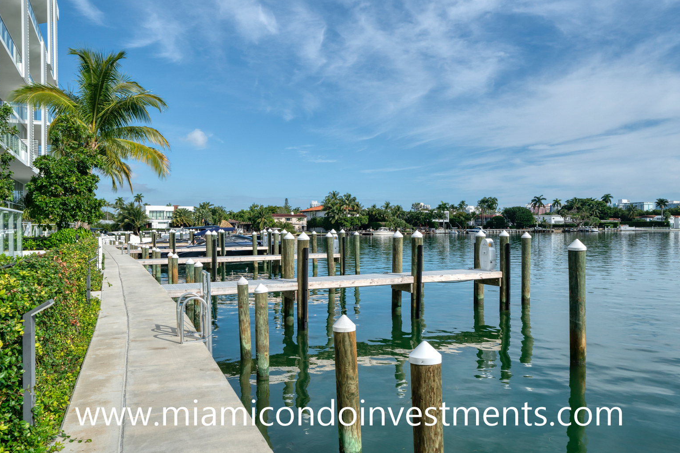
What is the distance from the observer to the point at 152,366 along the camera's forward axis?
22.8 feet

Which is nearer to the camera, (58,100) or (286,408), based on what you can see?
(286,408)

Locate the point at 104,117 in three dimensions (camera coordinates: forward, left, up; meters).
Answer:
(20.91, 10.51, 4.86)

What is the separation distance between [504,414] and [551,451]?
1.34 m

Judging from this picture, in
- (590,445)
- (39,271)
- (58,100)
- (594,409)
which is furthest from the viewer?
(58,100)

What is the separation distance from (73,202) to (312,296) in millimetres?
11212

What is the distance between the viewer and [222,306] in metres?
19.8

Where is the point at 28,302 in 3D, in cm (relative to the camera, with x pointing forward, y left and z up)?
(392, 261, -64)

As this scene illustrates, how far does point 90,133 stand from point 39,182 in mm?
2855

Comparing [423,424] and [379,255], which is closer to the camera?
[423,424]

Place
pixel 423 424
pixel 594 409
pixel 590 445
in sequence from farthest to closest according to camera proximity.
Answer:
pixel 594 409 > pixel 590 445 > pixel 423 424

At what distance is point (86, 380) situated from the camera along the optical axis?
6.26 meters

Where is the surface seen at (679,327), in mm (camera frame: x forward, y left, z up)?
(14222, -10656, -3176)

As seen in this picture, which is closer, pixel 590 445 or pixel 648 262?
pixel 590 445

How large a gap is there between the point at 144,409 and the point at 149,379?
3.43 feet

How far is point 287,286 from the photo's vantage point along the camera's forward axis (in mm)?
13986

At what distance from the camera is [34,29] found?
28869 mm

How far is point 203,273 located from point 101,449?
277 inches

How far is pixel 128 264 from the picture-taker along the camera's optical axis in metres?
23.7

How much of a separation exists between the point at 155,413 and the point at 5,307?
2.41m

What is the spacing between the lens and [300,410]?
865cm

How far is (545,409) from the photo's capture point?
8.36 metres

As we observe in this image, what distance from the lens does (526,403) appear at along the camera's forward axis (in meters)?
8.70
